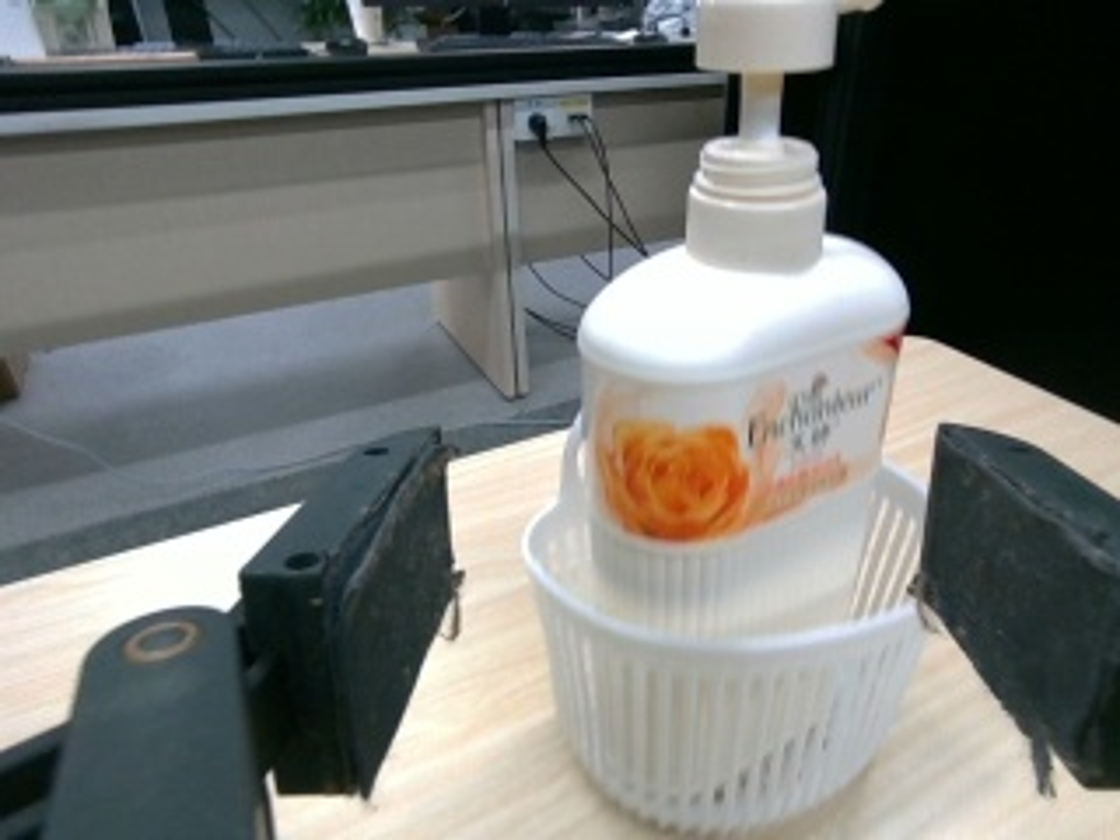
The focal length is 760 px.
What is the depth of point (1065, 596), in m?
0.075
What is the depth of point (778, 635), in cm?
22.8
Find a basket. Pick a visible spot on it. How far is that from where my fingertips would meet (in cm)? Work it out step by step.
Where the fingertips would meet: at (694, 470), depth: about 11.4 cm
Basket: at (726, 726), depth: about 22.0 cm
Forward = object depth - fingertip depth = 22.0 - 11.4 = 10.6 cm
Right of the fingertips: about 1.8 cm
Down from the fingertips: about 8.1 cm
Distance = sqrt(forward^2 + right^2 + down^2) = sqrt(10.6^2 + 1.8^2 + 8.1^2) = 13.5 cm
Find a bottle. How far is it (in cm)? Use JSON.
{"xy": [740, 337], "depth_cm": 18.3}
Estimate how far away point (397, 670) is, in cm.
8.2
